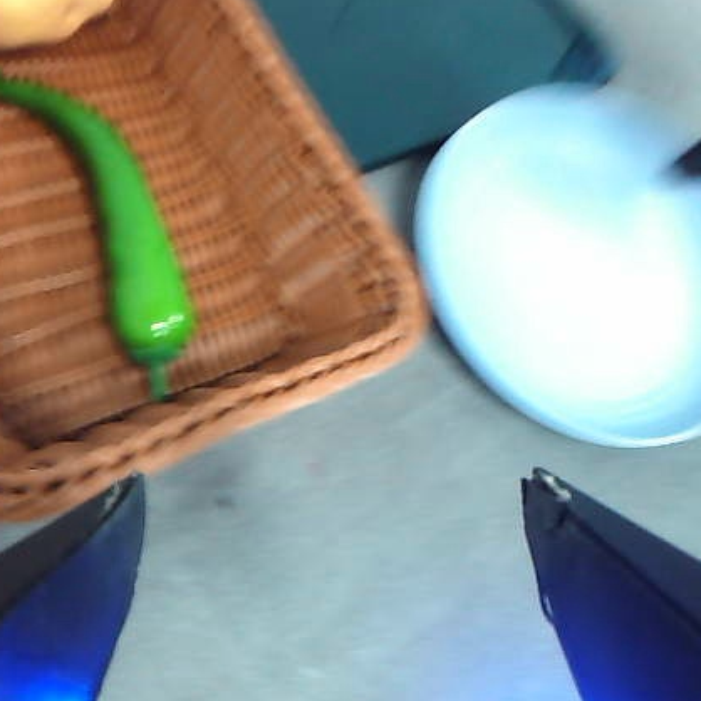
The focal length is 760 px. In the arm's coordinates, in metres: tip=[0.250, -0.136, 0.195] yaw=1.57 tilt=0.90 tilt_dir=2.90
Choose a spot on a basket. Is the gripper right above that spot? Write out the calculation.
Basket: pixel (342, 242)
Spot straight below the gripper: (202, 645)
Error right in the image ≈ 0.040 m
Error up in the image ≈ 0.155 m
Image right, in the arm's axes = (cos(yaw), sin(yaw)) = (cos(1.57), sin(1.57)) = (0.001, 1.000)
Image up, in the arm's axes = (-sin(yaw), cos(yaw)) = (-1.000, 0.001)
Move = error right * image right + error up * image up = 0.040 * (0.001, 1.000) + 0.155 * (-1.000, 0.001) = (-0.155, 0.040) m
New position = tip + move = (0.250, -0.136) + (-0.155, 0.040) = (0.095, -0.096) m
Length of the move = sqrt((-0.155)^2 + 0.040^2) = 0.160 m
Lined up (within 0.02 m)? 0.160 >= 0.02, so no
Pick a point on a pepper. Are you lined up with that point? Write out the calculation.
Pepper: pixel (124, 225)
Spot straight below the gripper: (202, 645)
Error right in the image ≈ -0.049 m
Error up in the image ≈ 0.152 m
Image right, in the arm's axes = (cos(yaw), sin(yaw)) = (cos(1.57), sin(1.57)) = (0.001, 1.000)
Image up, in the arm's axes = (-sin(yaw), cos(yaw)) = (-1.000, 0.001)
Move = error right * image right + error up * image up = -0.049 * (0.001, 1.000) + 0.152 * (-1.000, 0.001) = (-0.152, -0.049) m
New position = tip + move = (0.250, -0.136) + (-0.152, -0.049) = (0.098, -0.185) m
Length of the move = sqrt((-0.152)^2 + (-0.049)^2) = 0.160 m
Lined up (within 0.02 m)? 0.160 >= 0.02, so no
